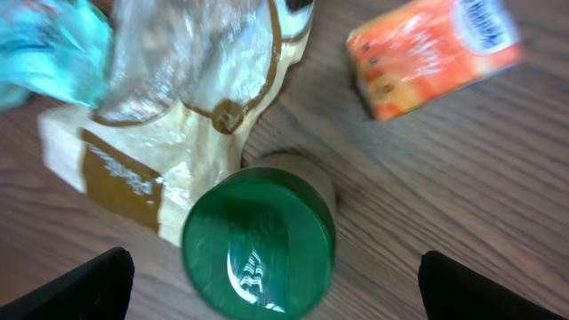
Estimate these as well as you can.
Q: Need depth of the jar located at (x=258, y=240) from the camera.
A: 4.2 in.
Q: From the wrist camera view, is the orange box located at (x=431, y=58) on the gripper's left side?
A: No.
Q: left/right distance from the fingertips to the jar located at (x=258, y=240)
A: Left 0.3 in.
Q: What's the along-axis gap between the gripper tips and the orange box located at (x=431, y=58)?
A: 3.3 in.
